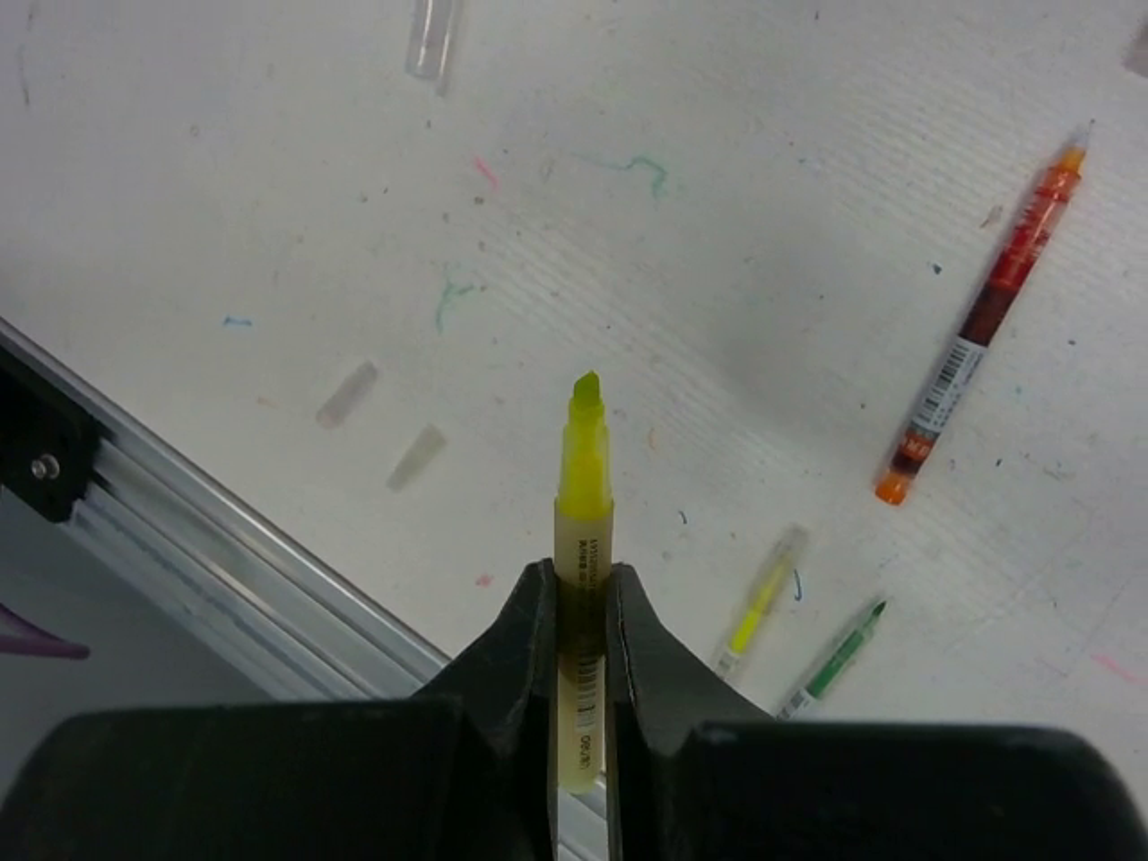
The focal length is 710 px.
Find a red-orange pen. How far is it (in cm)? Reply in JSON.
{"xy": [1034, 228], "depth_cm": 20.0}
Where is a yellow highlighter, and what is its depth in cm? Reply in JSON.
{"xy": [583, 506], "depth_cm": 12.2}
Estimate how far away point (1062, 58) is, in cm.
19.3
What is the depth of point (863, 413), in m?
0.24
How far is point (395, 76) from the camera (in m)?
0.26
